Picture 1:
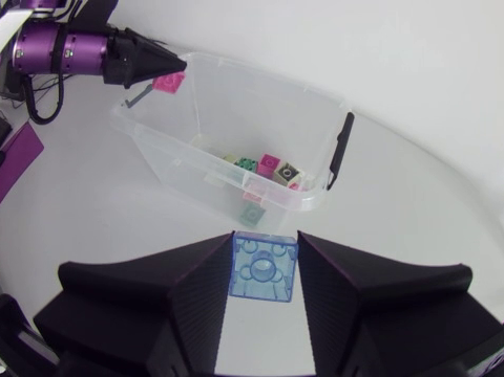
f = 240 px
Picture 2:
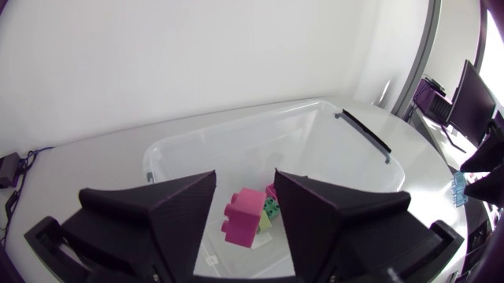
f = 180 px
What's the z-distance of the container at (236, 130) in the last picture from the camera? 21.6 cm
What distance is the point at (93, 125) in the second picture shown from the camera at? 38.2 cm
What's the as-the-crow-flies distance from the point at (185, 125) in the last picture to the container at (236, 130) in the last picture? 29.2 cm
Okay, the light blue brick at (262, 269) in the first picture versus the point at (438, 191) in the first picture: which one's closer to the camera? the light blue brick at (262, 269) in the first picture
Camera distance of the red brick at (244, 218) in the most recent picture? 9.8 cm
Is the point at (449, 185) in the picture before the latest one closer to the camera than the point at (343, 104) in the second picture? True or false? true
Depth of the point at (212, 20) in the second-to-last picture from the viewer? 58.0 cm
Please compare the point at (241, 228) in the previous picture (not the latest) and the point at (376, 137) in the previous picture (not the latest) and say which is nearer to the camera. the point at (241, 228) in the previous picture (not the latest)
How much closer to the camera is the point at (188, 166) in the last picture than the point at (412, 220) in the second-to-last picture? 18.9 cm
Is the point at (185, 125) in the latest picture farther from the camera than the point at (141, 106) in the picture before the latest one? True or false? true
